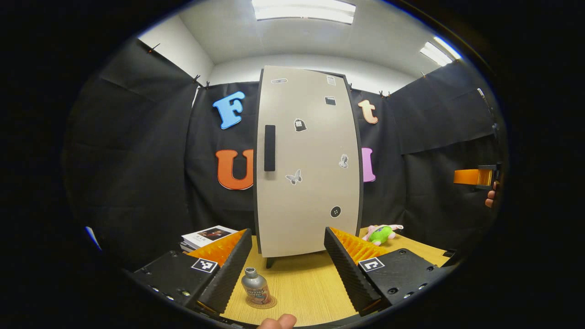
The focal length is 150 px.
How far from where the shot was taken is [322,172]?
1.476 ft

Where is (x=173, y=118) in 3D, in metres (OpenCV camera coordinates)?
(-0.801, -0.367, 0.709)

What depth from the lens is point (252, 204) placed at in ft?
2.881

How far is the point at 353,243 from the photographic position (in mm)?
105

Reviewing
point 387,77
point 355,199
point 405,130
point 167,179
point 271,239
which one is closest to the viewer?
point 271,239

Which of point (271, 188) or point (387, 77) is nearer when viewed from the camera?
point (271, 188)

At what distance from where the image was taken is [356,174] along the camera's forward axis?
480 millimetres

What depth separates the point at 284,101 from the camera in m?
0.443

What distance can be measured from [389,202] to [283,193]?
1.004 meters

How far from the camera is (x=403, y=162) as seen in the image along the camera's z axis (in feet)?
3.179

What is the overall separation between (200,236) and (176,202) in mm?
415

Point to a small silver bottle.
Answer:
(255,287)

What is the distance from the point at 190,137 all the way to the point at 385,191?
1553mm

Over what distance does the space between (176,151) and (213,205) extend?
48.6 centimetres

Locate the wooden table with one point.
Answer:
[305, 283]

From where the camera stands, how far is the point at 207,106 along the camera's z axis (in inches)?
37.46

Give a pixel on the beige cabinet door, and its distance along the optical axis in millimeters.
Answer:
[308, 164], 442 millimeters

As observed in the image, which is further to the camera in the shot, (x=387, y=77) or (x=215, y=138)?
(x=387, y=77)

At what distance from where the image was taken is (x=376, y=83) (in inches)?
56.13

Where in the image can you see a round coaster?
(270, 304)

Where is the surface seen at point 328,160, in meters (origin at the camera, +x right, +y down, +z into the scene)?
(0.121, -0.018, 0.459)
